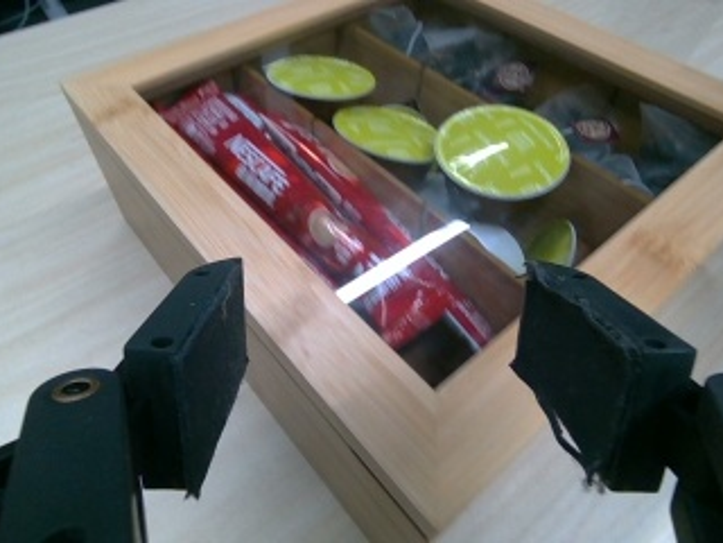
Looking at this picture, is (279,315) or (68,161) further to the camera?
(68,161)

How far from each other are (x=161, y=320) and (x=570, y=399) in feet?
0.224

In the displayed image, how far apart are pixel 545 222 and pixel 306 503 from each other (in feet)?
0.489

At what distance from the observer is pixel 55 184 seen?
0.963 feet

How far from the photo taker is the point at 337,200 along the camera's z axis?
7.49 inches

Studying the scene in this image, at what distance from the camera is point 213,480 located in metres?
0.194

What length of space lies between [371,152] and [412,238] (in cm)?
4.4

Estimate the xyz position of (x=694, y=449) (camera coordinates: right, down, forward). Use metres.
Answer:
(0.044, 0.023, 0.066)

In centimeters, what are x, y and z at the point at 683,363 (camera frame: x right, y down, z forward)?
(4.4, 1.3, 6.9)

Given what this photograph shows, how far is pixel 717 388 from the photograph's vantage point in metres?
0.065

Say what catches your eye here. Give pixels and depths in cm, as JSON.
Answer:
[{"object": "box", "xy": [362, 383], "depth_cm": 12.9}]

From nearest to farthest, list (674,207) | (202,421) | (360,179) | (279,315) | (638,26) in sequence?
(202,421), (279,315), (674,207), (360,179), (638,26)

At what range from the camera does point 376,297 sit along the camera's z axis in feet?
0.522

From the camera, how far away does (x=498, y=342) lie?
0.133m

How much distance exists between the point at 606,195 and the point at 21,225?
11.91 inches

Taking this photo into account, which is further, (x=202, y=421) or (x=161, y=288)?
(x=161, y=288)

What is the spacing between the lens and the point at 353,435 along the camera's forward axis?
0.123 m

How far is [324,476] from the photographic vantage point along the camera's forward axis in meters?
0.187
